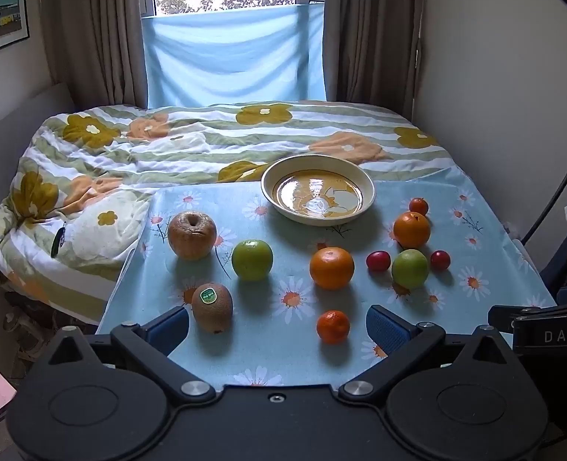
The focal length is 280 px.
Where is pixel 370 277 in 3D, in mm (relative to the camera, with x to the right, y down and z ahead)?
(123, 65, 372)

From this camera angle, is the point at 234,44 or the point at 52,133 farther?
the point at 234,44

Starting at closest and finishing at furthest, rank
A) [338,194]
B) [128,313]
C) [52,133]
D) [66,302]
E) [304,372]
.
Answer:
[304,372]
[128,313]
[338,194]
[66,302]
[52,133]

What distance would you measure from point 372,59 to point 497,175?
97.3cm

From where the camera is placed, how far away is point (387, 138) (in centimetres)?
110.9

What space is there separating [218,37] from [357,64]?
2.758ft

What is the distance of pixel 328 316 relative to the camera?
29.7 centimetres

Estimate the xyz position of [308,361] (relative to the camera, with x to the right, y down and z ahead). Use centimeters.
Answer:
(2.8, 14.7, 28.6)

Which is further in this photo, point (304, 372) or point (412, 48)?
point (412, 48)

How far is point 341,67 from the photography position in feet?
4.679

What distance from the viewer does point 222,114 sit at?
1.216 meters

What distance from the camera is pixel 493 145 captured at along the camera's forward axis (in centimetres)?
86.4

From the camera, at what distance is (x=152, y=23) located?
1.183 metres

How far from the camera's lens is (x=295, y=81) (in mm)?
1582

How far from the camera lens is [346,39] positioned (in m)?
1.287

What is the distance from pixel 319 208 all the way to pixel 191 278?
24.0cm

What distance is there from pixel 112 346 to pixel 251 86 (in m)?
1.769

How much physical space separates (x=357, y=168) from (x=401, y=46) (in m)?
1.337

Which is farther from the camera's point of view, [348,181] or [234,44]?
[234,44]

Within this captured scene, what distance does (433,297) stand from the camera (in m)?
0.343

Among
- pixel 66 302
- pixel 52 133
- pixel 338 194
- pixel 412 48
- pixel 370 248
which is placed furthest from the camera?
pixel 412 48

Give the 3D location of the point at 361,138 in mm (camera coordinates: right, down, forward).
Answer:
(319, -378, 1056)

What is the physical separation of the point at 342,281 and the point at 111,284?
0.645 metres
